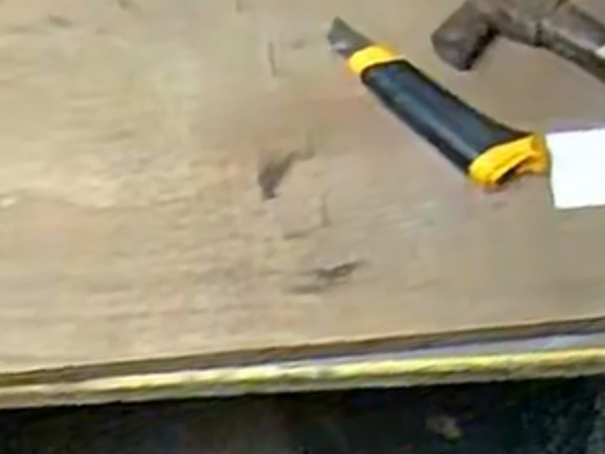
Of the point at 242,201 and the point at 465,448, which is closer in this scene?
the point at 242,201

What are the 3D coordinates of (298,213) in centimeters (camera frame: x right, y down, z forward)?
(-0.2, -0.8, 74.2)

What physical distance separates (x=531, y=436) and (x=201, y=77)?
0.552 m

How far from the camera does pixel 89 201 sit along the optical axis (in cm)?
76.3

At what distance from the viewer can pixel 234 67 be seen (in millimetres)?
795

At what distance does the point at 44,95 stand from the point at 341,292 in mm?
224

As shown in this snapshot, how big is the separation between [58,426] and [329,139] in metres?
0.751

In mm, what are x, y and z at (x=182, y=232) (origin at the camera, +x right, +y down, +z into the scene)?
(-67, 3, 750)

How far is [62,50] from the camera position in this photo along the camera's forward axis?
2.685 ft

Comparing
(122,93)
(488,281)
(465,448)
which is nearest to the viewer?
(488,281)

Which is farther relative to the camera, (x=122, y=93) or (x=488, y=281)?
(x=122, y=93)

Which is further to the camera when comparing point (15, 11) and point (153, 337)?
point (15, 11)

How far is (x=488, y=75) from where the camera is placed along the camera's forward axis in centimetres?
76.4

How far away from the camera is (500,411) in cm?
121.0

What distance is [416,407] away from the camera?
1288 millimetres

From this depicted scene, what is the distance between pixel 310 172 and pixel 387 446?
63.0 centimetres

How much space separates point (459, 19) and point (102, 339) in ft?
0.915

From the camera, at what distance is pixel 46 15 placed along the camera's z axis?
836mm

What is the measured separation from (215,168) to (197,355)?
110 mm

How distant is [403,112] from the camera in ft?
2.500

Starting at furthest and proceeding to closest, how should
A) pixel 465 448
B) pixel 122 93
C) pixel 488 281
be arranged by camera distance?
1. pixel 465 448
2. pixel 122 93
3. pixel 488 281

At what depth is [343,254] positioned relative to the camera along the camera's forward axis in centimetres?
72.7

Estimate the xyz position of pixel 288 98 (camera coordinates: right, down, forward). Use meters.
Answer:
(-0.009, -0.077, 0.778)
